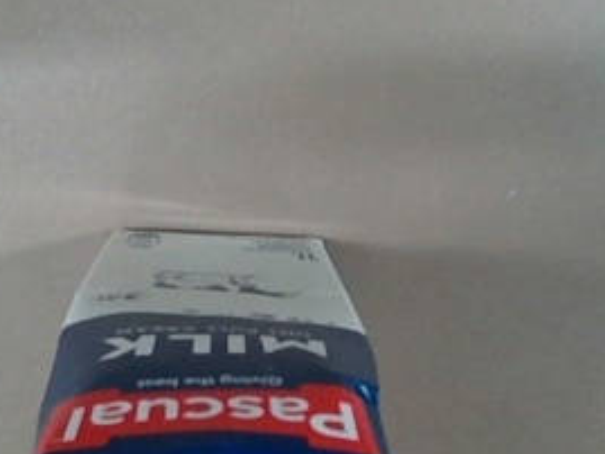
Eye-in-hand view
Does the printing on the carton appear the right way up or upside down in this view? The printing appears upside down.
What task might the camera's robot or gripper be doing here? It may be approaching the carton to pick it up, though no grasp is visible yet.
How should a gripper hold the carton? Grip opposite sides firmly without crushing it.
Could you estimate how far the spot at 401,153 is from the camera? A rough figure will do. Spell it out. Three hundred fourteen millimetres.
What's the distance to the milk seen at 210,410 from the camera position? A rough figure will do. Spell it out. One hundred fifty-four millimetres.
